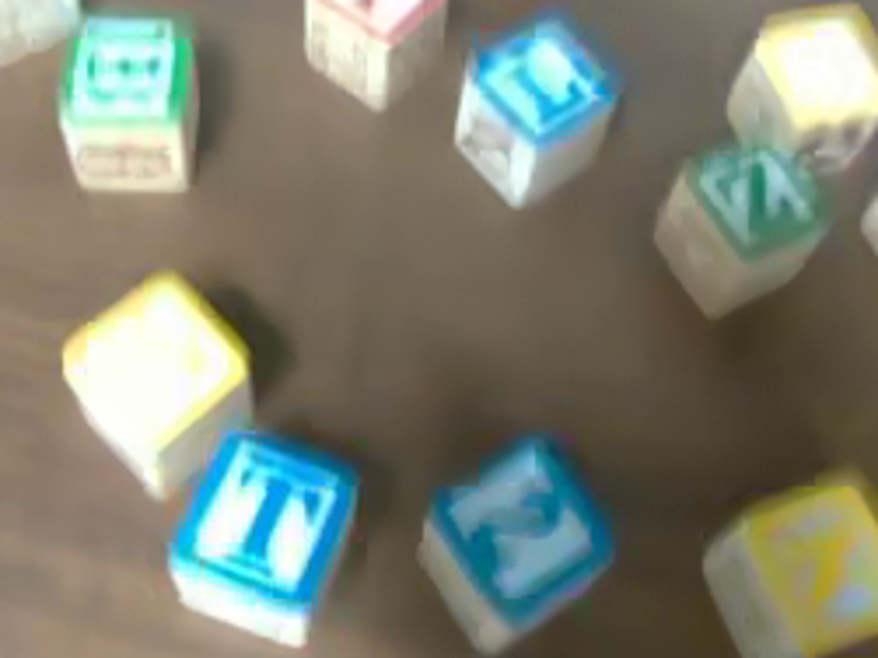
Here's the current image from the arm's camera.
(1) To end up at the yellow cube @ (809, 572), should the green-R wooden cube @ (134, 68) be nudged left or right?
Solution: right
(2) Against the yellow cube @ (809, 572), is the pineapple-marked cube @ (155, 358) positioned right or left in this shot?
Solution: left
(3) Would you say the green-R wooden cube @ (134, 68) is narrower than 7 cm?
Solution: yes
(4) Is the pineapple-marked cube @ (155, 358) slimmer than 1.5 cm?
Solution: no
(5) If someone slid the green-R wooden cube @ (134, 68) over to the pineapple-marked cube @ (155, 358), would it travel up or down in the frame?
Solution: down
